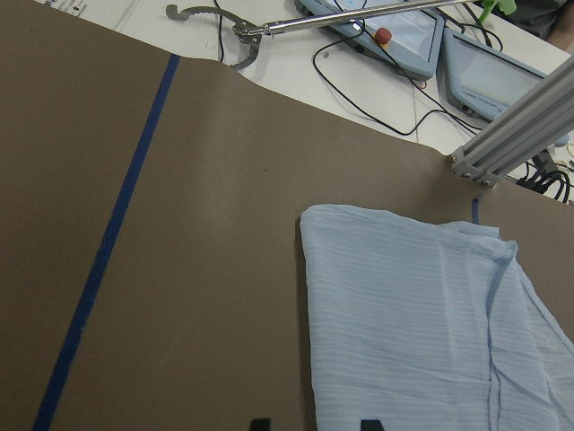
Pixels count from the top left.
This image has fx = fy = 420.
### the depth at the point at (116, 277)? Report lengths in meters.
about 0.329 meters

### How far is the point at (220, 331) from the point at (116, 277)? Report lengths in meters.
about 0.093 meters

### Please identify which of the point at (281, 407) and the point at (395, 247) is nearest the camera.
the point at (281, 407)

